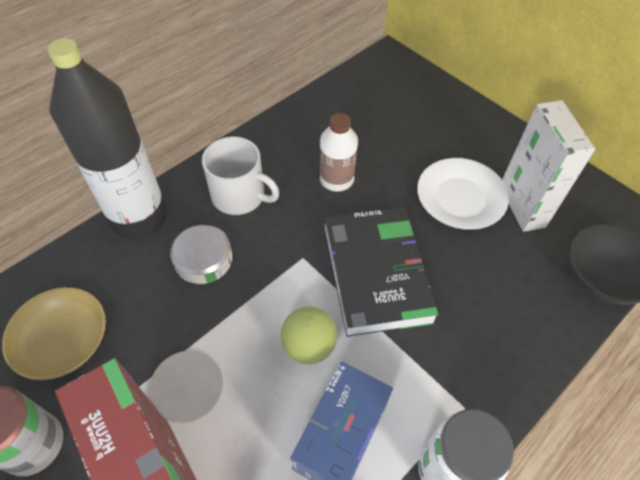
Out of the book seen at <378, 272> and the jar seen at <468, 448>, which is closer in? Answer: jar
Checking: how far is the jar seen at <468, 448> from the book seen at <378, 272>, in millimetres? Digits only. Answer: 286
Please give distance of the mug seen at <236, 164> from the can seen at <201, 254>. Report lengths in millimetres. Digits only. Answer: 182
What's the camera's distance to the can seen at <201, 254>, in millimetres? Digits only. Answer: 771
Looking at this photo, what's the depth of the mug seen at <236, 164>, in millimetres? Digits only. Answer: 878
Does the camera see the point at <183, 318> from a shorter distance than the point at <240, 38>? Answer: yes
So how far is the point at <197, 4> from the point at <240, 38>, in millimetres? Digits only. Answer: 341
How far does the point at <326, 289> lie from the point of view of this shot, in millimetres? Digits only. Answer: 782
